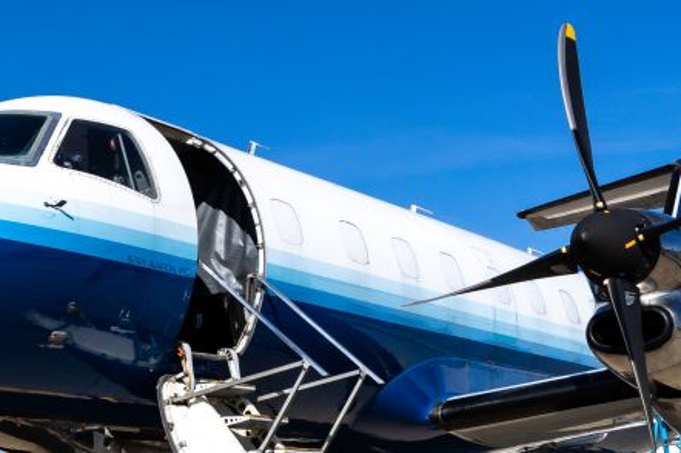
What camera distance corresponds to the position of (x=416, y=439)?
13.6m

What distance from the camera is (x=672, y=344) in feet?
34.6

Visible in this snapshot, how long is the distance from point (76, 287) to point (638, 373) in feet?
15.6

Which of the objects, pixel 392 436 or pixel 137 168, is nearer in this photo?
pixel 137 168

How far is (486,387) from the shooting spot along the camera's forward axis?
1439 centimetres

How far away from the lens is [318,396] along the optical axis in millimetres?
12342

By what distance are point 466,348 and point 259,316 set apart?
3.38 metres

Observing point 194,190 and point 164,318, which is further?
point 194,190

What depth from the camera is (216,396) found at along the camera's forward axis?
11523 mm

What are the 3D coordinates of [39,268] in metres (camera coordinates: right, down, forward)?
(-2.49, 0.34, 9.79)

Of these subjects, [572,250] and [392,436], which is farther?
[392,436]

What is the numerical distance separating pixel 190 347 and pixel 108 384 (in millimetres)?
1090

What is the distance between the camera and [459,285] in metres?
14.6

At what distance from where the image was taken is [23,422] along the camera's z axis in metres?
11.7

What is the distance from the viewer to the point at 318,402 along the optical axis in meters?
12.4

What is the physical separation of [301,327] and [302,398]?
28.5 inches

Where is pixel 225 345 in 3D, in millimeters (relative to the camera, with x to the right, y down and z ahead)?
(-1165, 1212, 12152)

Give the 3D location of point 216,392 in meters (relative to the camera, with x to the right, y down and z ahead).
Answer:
(-1.17, 1.56, 11.25)

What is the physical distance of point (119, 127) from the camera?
436 inches

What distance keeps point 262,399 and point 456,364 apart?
287cm

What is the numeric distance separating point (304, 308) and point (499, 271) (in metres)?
4.39
